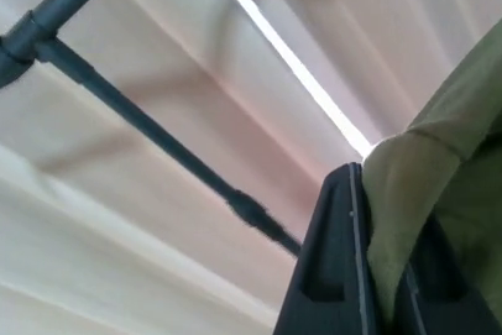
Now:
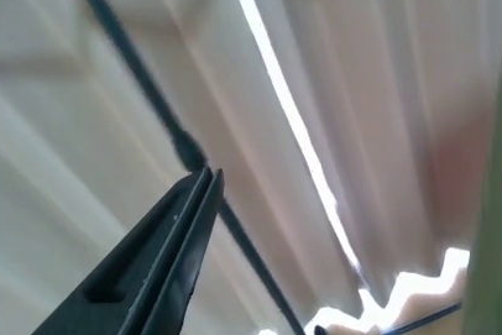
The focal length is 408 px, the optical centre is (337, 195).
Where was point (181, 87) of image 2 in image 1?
[228, 130]
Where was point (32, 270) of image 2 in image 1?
[151, 318]
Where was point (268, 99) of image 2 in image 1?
[315, 118]
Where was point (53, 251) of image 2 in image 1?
[163, 299]
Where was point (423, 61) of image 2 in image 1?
[477, 23]
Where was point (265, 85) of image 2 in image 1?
[308, 107]
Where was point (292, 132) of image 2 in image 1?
[348, 144]
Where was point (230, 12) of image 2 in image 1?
[253, 47]
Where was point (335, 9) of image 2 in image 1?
[362, 2]
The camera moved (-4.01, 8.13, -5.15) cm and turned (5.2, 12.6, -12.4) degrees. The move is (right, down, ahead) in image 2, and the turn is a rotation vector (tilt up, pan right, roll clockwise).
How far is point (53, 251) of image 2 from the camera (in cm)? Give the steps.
Match in image 1: (163, 299)
Lens distortion: small
Without the rotation = (163, 299) rotated by (-5.2, -12.6, 12.4) degrees = (11, 299)
Shift in y = 299 - 251 = 48 px
Pixels from centre = 299 - 195 = 104 px
Depth = (focal length * move down - pixels from centre * move ahead) / shift = (408 * 8.13 - 104 * (-5.15)) / 48 = (3317.04 - (-535.6)) / 48 = 3852.64 / 48 = 80.3 cm
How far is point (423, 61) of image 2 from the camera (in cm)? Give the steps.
Match in image 1: (477, 23)
Lens distortion: small
Without the rotation = (477, 23) rotated by (-5.2, -12.6, 12.4) degrees = (407, 95)
Shift in y = 95 - 61 = 34 px
Pixels from centre = 95 - 195 = -100 px
Depth = (focal length * move down - pixels from centre * move ahead) / shift = (408 * 8.13 - (-100) * (-5.15)) / 34 = (3317.04 - 515) / 34 = 2802.04 / 34 = 82.4 cm
